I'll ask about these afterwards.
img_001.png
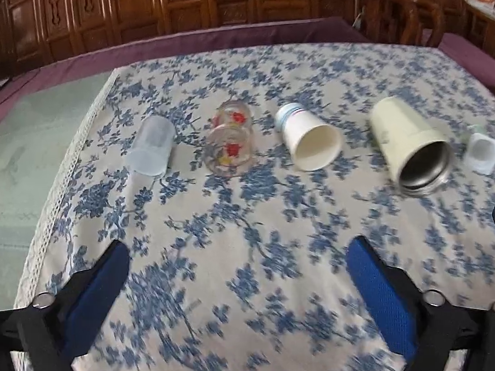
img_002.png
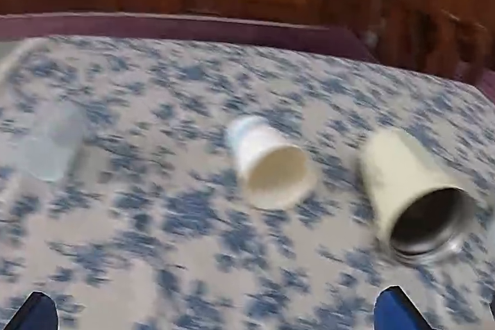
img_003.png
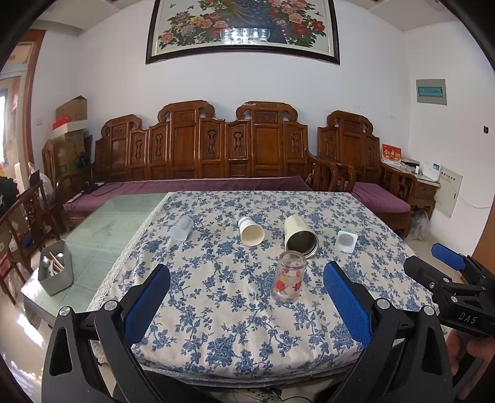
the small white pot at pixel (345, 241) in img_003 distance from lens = 20.3 inches
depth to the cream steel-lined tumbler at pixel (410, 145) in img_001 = 11.0 inches
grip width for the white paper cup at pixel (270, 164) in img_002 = 2.5 inches
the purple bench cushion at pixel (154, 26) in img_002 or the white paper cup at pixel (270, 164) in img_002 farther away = the purple bench cushion
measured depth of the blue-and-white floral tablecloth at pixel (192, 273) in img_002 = 12.1 inches
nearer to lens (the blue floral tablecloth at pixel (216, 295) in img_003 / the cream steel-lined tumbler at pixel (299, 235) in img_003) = the blue floral tablecloth
